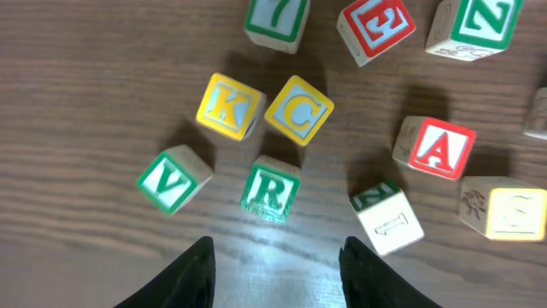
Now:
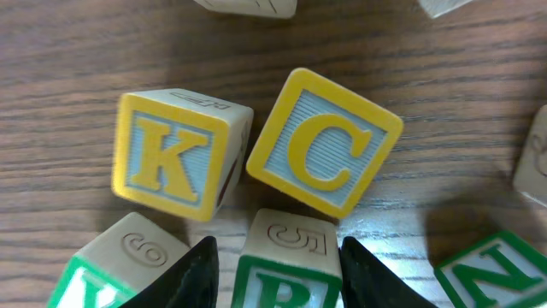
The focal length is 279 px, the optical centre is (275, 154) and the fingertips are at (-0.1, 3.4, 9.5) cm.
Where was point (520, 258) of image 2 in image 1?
[387, 187]
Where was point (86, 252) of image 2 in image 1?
[168, 151]
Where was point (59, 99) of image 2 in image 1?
[158, 73]
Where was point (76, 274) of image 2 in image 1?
[161, 161]
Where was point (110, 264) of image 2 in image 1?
[179, 160]
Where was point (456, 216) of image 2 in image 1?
[363, 170]
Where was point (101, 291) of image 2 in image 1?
[172, 173]
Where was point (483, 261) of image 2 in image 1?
[372, 190]
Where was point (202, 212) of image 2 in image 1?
[239, 135]
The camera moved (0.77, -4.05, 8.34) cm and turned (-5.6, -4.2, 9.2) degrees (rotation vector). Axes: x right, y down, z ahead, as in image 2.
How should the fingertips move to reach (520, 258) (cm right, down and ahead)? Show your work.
In image 1: (387, 187)
Lens distortion: small
Without the rotation = (387, 187) rotated by (5.6, 4.2, -9.2) degrees = (413, 140)
Disparity in y = 140 - 258 = -118 px
Pixels from centre = 140 - 154 = -14 px
Depth = (focal length * move down - pixels from centre * move ahead) / disparity = (279 * (-4.05) - (-14) * 8.34) / (-118) = (-1129.95 - (-116.76)) / (-118) = -1013.19 / (-118) = 8.6 cm
Right of the camera = (x - centre x) * depth / focal length = (520 - 275) * 8.6 / 279 = 7.6 cm
Down from the camera = (y - centre y) * depth / focal length = (258 - 154) * 8.6 / 279 = 3.2 cm
From the fingertips = (right, down, depth) - fingertips = (7.6, 3.2, 8.6) - (-0.1, 3.4, 9.5) = (7.7, -0.2, -0.9) cm
Would closing now pinch that exact spot? no
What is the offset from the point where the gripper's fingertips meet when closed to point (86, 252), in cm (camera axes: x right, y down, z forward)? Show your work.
In image 1: (168, 151)
Lens distortion: small
Without the rotation = (168, 151) rotated by (5.6, 4.2, -9.2) degrees = (189, 139)
Disparity in y = 139 - 252 = -113 px
Pixels from centre = 139 - 154 = -15 px
Depth = (focal length * move down - pixels from centre * move ahead) / disparity = (279 * (-4.05) - (-15) * 8.34) / (-113) = (-1129.95 - (-125.1)) / (-113) = -1004.85 / (-113) = 8.9 cm
Right of the camera = (x - centre x) * depth / focal length = (86 - 275) * 8.9 / 279 = -6.0 cm
Down from the camera = (y - centre y) * depth / focal length = (252 - 154) * 8.9 / 279 = 3.1 cm
From the fingertips = (right, down, depth) - fingertips = (-6.0, 3.1, 8.9) - (-0.1, 3.4, 9.5) = (-5.9, -0.3, -0.6) cm
Would closing now pinch that exact spot? no
